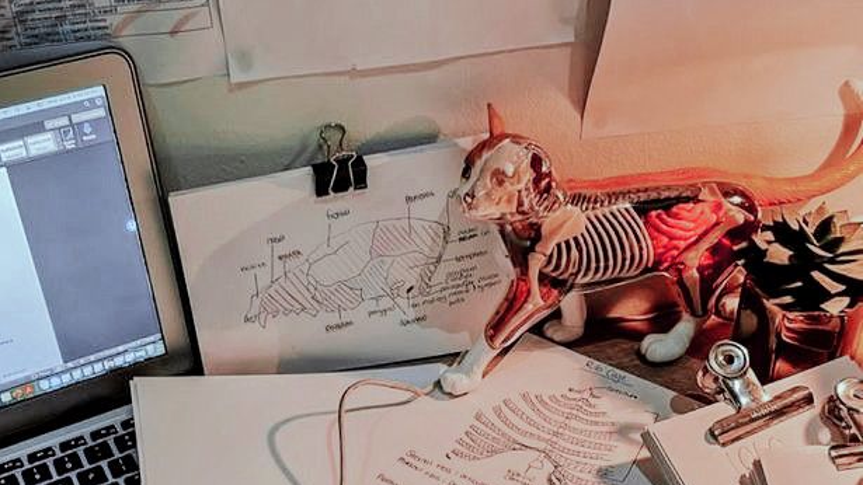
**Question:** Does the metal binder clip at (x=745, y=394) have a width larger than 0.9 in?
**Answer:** yes

